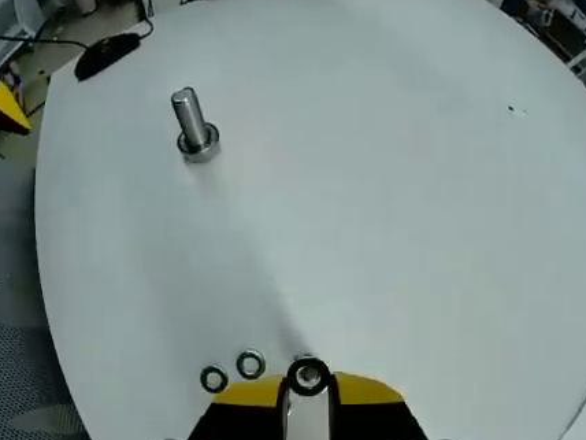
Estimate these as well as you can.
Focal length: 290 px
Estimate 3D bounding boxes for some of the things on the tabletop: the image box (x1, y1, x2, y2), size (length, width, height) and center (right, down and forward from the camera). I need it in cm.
- silver metal bolt: [171, 86, 219, 163]; [3.4, 2.6, 6.9]; [-8.0, -7.4, 21.7] cm

